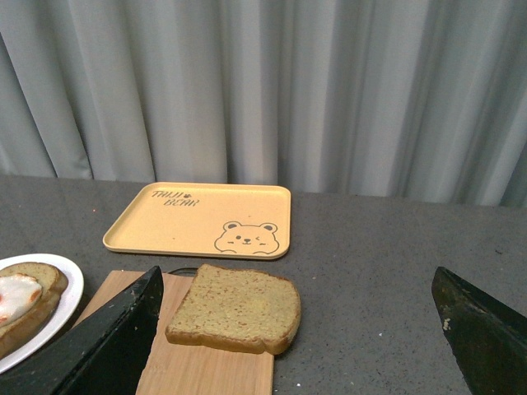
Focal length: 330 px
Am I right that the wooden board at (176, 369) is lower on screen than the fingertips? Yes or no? yes
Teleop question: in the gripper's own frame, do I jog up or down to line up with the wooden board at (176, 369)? down
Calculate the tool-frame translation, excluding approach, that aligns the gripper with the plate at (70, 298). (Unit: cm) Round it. 25 cm left, 23 cm down
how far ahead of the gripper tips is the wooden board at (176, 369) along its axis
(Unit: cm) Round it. 13 cm
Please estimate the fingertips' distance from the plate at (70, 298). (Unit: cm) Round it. 40 cm
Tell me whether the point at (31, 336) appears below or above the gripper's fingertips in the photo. below
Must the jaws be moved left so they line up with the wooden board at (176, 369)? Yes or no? yes
